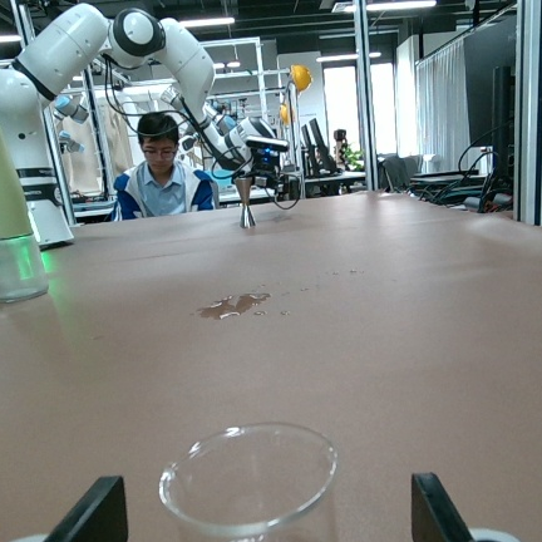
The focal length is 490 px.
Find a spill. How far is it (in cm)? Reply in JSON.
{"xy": [226, 308], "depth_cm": 52.0}
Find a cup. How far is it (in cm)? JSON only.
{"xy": [247, 494], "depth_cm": 17.2}
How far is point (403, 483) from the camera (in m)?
0.21
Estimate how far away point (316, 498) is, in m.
0.16
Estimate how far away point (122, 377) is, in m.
0.37
